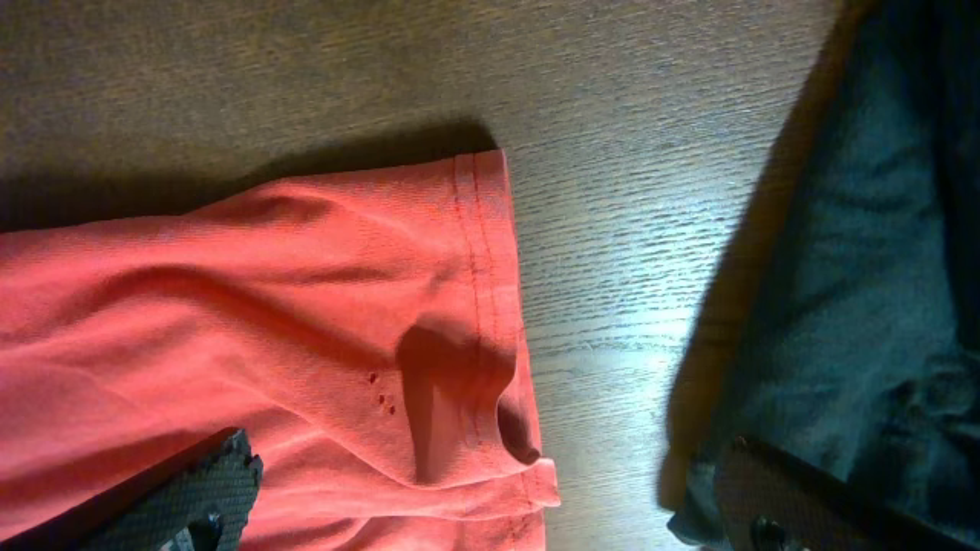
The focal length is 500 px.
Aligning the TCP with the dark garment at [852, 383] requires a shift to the right.
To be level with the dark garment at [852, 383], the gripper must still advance 64 millimeters.
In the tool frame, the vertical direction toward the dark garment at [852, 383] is down.
